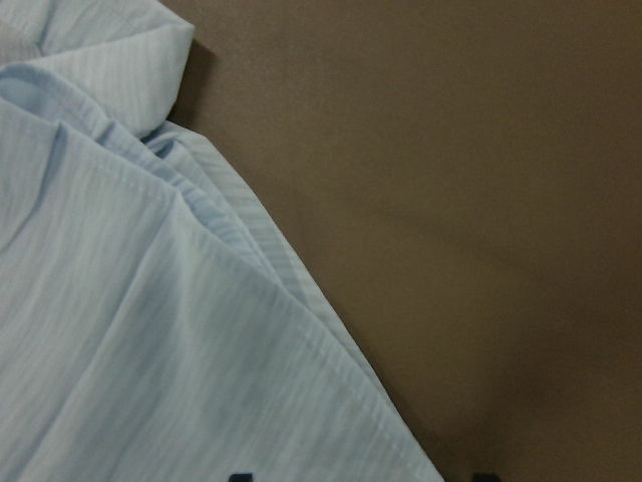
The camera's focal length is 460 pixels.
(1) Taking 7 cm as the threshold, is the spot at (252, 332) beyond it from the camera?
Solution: Yep
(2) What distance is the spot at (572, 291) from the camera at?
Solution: The camera is 14.6 cm from the spot at (572, 291).
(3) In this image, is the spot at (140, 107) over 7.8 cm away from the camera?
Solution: Yep
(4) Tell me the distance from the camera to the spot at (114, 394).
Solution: Maybe 16.0 cm.
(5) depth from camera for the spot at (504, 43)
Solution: It's roughly 15.8 cm from the lens.
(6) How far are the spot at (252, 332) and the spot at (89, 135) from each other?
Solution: I'd say 9.5 cm.
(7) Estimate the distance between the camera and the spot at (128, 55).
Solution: The camera is 17.4 cm from the spot at (128, 55).
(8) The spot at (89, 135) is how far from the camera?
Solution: Around 17.2 cm.
